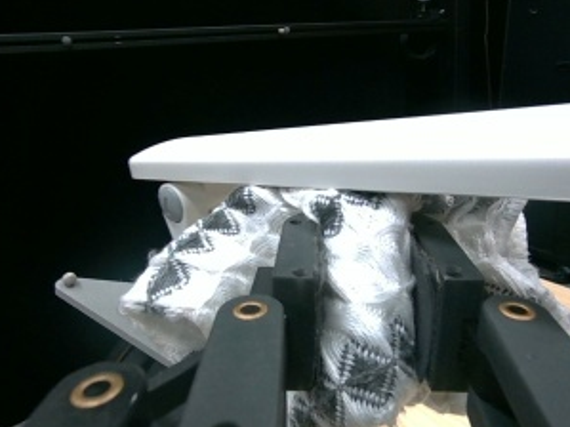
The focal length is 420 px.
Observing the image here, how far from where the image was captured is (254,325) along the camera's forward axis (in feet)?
0.223

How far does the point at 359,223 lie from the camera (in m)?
0.090

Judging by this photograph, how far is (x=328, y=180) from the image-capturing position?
0.314 ft

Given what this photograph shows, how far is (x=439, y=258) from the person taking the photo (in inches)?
3.10

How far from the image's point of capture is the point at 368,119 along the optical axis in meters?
1.492

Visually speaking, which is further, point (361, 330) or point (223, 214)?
point (223, 214)

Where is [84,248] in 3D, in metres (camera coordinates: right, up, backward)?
(-0.537, -0.096, -1.168)

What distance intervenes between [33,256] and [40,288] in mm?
93

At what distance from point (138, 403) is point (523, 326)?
59mm

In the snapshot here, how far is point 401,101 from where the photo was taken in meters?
1.548

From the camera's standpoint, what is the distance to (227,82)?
4.007 feet

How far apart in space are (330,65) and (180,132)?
1.770 feet

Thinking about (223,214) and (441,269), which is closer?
(441,269)

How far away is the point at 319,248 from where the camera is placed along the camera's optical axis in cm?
9.0

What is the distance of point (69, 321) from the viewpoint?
1.194 m

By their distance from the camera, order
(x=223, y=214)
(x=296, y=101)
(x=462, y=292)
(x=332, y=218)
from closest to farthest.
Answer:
(x=462, y=292)
(x=332, y=218)
(x=223, y=214)
(x=296, y=101)

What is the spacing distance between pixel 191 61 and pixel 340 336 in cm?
119.8

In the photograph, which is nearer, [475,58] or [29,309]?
[29,309]

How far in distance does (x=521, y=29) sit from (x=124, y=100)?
143.0 cm

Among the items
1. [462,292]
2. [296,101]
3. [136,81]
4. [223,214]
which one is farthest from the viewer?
[296,101]

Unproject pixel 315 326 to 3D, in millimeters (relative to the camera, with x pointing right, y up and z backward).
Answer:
(6, -21, -77)

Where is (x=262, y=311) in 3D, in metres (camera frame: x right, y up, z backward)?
(-0.004, -0.017, -0.072)
